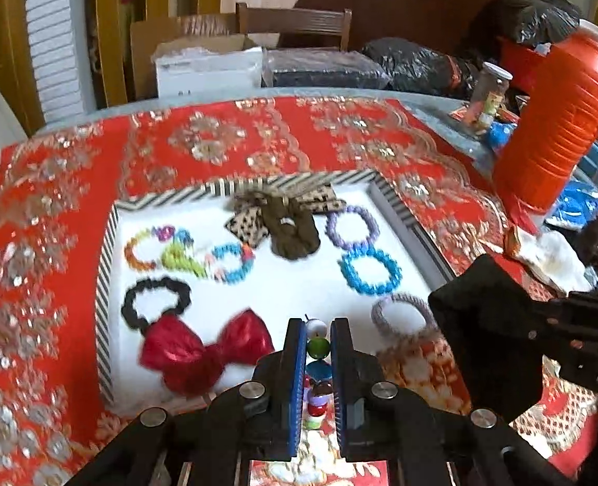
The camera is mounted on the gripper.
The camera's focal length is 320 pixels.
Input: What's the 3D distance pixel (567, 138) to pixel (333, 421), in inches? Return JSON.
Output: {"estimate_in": 18.3}
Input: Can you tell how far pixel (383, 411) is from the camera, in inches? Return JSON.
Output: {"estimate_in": 2.8}
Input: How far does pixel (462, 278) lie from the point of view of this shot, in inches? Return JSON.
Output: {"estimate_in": 6.7}
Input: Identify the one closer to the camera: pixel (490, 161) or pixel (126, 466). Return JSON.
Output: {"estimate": "pixel (126, 466)"}
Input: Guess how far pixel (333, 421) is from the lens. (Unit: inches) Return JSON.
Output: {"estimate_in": 8.9}
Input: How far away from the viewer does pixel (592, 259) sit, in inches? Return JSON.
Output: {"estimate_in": 14.8}
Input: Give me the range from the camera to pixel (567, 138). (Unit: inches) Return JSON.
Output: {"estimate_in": 12.5}
